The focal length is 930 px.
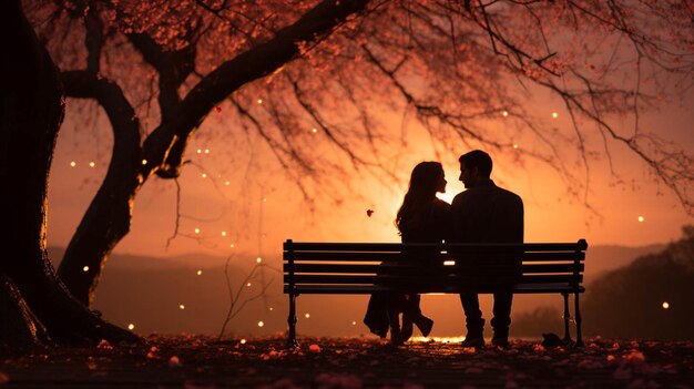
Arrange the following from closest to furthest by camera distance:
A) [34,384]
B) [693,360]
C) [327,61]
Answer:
[34,384] → [693,360] → [327,61]

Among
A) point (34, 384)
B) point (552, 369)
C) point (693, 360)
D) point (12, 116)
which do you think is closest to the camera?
point (34, 384)

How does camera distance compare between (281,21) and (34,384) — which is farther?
(281,21)

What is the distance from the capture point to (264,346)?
9.30m

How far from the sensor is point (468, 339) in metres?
8.62

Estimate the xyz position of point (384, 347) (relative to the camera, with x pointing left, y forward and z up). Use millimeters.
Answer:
(-345, 8602, -1420)

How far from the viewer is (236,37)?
1582 cm

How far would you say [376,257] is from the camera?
334 inches

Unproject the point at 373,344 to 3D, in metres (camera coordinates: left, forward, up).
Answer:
(-0.29, 10.34, -1.67)

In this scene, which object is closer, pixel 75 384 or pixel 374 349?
pixel 75 384

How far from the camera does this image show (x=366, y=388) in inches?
193

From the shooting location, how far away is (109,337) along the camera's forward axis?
9.02 metres

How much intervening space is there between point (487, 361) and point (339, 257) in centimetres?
225

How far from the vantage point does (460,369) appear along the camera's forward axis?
6070 mm

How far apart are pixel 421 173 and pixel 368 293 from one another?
124cm

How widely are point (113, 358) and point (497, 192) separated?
380 centimetres

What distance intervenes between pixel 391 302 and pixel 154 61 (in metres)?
8.23

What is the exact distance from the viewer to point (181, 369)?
5922 mm

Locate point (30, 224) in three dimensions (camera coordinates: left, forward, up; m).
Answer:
(2.99, 8.75, -0.28)

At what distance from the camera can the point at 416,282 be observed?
8453 millimetres

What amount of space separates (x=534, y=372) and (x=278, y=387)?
1.76 m

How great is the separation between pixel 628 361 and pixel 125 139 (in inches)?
384

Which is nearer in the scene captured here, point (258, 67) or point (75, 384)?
point (75, 384)
